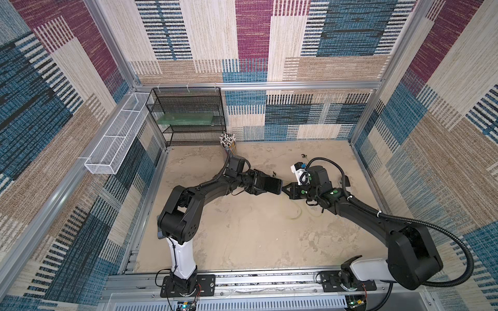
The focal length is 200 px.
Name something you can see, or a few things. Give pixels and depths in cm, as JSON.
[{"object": "green board on shelf", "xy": [165, 118], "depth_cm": 104.0}, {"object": "black wire shelf rack", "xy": [192, 115], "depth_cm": 108.5}]
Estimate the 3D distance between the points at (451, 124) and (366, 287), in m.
0.644
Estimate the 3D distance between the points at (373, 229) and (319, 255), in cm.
38.4
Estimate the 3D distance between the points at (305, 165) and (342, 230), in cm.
37.0
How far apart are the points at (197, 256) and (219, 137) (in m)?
0.551
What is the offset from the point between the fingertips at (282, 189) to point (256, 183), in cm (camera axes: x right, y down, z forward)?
-11.5, -2.8, -2.3
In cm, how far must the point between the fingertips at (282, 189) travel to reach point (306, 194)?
14.4
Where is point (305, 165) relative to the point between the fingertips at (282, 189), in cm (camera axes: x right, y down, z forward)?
8.0, -10.5, -7.9
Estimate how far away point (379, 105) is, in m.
1.016
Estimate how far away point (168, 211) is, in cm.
52.2
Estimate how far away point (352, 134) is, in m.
1.226
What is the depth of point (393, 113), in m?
0.913
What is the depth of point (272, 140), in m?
1.270
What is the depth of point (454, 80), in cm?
63.6
